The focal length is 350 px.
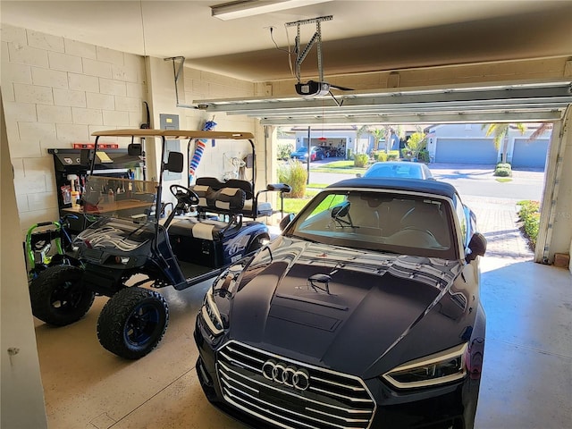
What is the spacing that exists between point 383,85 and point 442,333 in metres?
6.00

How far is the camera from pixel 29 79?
4.47 metres

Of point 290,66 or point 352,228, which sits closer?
point 352,228

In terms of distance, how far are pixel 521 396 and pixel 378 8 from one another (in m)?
3.63

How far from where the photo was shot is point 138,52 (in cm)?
547

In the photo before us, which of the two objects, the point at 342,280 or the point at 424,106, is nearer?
the point at 342,280

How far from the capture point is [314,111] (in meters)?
6.02

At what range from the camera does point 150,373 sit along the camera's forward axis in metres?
2.91

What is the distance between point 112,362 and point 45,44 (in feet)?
13.5

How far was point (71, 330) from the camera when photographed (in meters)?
3.52

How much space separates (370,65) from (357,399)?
5828mm

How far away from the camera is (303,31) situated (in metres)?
4.38

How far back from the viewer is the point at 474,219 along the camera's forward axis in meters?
5.21

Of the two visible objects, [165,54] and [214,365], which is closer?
[214,365]

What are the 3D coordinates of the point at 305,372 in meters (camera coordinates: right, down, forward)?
(0.10, 0.78, 1.76)

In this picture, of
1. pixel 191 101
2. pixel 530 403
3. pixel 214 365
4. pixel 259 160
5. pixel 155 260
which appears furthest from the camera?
pixel 259 160

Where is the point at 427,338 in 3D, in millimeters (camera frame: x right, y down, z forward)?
(742, 648, 1854)

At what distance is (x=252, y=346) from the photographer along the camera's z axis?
75.4 inches

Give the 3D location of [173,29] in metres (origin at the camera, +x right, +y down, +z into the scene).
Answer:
(-1.38, -2.26, 4.34)

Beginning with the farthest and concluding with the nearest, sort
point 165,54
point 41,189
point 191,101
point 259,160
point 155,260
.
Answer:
point 259,160 → point 191,101 → point 165,54 → point 41,189 → point 155,260

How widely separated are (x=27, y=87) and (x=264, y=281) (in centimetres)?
424

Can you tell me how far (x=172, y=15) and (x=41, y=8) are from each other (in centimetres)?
131

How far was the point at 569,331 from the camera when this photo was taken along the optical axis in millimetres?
3674
